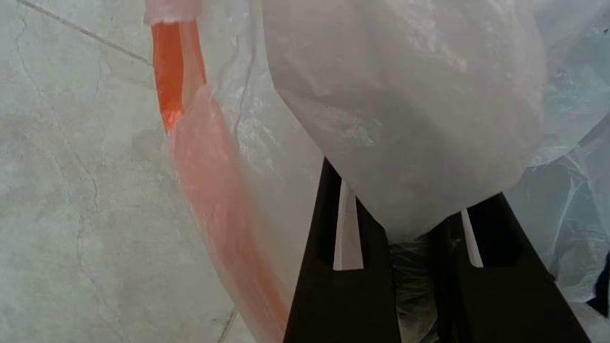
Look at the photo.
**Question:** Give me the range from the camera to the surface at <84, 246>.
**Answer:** About 42.7 cm.

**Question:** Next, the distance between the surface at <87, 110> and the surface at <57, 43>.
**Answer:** About 5.3 cm.

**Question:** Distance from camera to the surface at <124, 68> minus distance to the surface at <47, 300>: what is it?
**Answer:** About -9.2 cm.

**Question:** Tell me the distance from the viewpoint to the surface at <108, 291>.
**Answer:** About 43.8 cm.

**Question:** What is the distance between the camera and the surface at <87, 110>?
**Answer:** About 38.1 cm.

